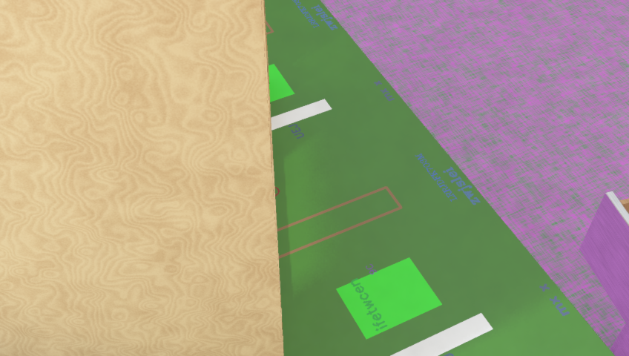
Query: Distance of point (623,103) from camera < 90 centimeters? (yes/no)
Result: no
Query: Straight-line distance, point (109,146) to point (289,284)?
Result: Around 45.0 centimeters, point to point.
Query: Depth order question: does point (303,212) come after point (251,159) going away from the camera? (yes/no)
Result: yes
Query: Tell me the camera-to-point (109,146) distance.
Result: Point (109,146) sits about 39.1 centimeters away.
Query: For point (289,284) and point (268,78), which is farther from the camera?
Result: Point (268,78) is further away.
